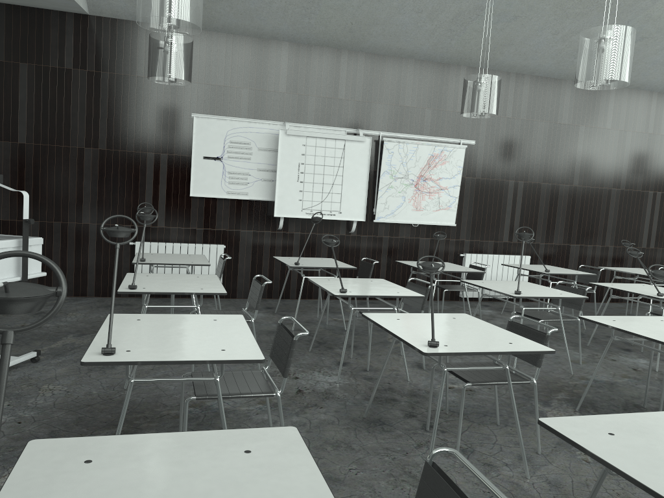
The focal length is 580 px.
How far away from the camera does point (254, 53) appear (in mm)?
7117

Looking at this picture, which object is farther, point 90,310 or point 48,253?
point 48,253

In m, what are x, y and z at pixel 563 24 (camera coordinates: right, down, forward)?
(2.80, -2.72, 6.96)

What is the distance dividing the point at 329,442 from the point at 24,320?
3.79 m

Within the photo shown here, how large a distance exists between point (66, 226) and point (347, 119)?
145 inches

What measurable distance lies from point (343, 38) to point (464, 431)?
532 centimetres

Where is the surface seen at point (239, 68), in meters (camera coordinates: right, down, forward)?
(-1.14, -2.22, 7.08)

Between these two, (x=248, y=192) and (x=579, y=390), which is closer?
(x=579, y=390)

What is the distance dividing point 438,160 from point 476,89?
2.18m

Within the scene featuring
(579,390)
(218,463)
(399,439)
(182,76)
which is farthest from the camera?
(182,76)

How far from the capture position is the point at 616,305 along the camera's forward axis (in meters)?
8.66

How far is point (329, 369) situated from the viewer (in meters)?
4.49

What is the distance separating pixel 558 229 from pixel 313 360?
5.29 meters

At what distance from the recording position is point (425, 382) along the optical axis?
170 inches

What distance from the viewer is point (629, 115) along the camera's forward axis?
8647 mm

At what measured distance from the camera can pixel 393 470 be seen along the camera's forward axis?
113 inches

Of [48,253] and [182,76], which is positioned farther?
[48,253]

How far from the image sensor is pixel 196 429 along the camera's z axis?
322 centimetres

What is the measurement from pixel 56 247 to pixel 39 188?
698 mm

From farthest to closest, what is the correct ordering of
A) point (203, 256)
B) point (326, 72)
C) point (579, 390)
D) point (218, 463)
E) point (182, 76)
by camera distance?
point (326, 72)
point (203, 256)
point (182, 76)
point (579, 390)
point (218, 463)

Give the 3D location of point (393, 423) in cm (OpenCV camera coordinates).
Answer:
(37, 106, 348)

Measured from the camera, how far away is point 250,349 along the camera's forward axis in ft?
8.11

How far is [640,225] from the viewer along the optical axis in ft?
29.2
